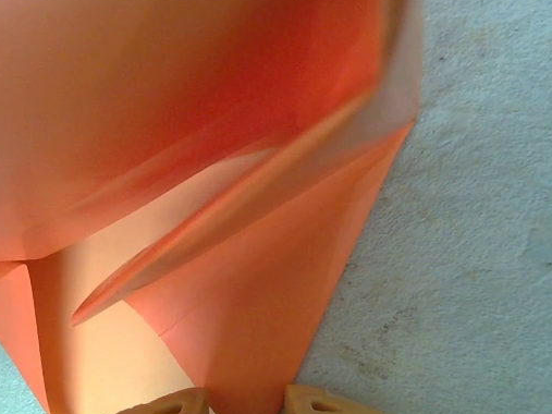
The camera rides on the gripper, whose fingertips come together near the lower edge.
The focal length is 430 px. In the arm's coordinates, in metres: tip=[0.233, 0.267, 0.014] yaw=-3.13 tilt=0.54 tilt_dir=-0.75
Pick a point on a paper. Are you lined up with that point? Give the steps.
Paper: pixel (172, 134)
Where the gripper would land: (255, 398)
Offset right in the picture ≈ -0.007 m
Offset up in the picture ≈ 0.056 m
Picture right, in the arm's axes = (cos(yaw), sin(yaw)) = (cos(-3.13), sin(-3.13)) = (-1.000, -0.012)
Picture up, in the arm's axes = (-sin(yaw), cos(yaw)) = (0.012, -1.000)
Move = offset right × picture right + offset up × picture up = -0.007 × (-1.000, -0.012) + 0.056 × (0.012, -1.000) = (0.008, -0.056) m
Target = tip + move = (0.233, 0.267) + (0.008, -0.056) = (0.241, 0.211) m
Distance to move = √(0.008² + (-0.056)²) = 0.057 m
Lined up (within 0.02 m)? 0.057 ≥ 0.02, so no
